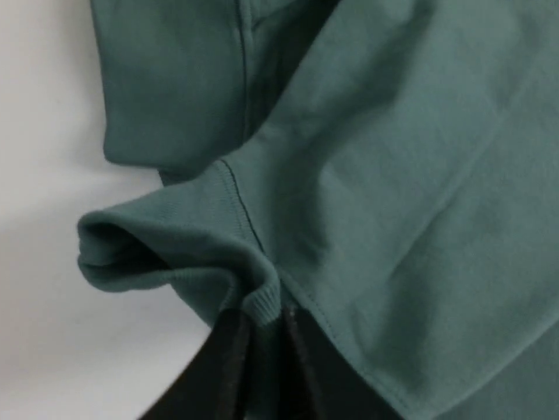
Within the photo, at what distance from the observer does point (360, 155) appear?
7.54 inches

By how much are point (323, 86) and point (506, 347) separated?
0.398 ft

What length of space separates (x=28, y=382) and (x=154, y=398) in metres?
0.053

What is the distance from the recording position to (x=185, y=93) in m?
0.195

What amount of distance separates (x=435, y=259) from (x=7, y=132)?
6.74 inches

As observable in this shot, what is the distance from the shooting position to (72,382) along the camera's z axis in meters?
0.216

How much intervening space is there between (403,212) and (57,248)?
136 millimetres

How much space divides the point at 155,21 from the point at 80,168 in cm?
6.3

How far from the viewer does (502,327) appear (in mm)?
205

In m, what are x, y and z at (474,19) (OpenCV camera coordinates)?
(0.068, -0.067, 0.189)

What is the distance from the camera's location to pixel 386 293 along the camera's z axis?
0.197 m

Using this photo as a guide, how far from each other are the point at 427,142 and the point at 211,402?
0.141 m

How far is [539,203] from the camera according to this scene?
200 mm

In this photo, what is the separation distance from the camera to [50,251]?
208 millimetres

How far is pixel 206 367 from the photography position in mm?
88

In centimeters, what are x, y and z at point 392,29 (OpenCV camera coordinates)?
(3.9, -6.3, 18.8)

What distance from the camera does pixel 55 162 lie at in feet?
0.669

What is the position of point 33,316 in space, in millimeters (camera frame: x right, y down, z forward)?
(-101, 44, 212)
